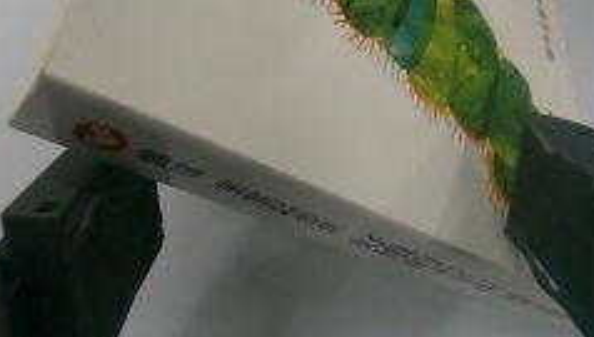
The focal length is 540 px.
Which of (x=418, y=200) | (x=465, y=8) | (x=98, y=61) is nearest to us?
(x=98, y=61)

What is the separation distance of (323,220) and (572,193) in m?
0.037

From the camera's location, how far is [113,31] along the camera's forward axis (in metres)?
0.069

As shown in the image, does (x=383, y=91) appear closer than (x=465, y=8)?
Yes

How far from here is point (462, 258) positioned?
9.2 centimetres

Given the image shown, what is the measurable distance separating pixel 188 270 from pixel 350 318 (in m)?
0.041

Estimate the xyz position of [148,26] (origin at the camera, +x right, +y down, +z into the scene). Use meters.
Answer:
(-0.020, -0.019, 0.071)

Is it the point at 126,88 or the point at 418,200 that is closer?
the point at 126,88

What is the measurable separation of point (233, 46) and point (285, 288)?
0.239ft

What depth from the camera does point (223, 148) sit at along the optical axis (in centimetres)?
7.2

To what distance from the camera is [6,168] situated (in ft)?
0.468

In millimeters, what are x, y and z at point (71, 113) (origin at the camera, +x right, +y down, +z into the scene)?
(-28, -7, 68)

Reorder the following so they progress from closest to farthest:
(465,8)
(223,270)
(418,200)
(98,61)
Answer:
1. (98,61)
2. (418,200)
3. (465,8)
4. (223,270)

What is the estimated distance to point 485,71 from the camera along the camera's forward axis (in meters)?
0.109

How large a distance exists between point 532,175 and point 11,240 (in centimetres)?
7.8

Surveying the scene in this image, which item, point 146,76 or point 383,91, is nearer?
point 146,76

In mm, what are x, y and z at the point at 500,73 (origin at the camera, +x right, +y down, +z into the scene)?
(43, -20, 114)

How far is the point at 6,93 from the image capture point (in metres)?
0.153

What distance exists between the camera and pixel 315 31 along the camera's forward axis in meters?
0.085

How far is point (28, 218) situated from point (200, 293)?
69mm

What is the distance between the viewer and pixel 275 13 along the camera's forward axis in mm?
82

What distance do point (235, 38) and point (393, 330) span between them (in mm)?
84

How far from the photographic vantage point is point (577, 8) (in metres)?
0.181
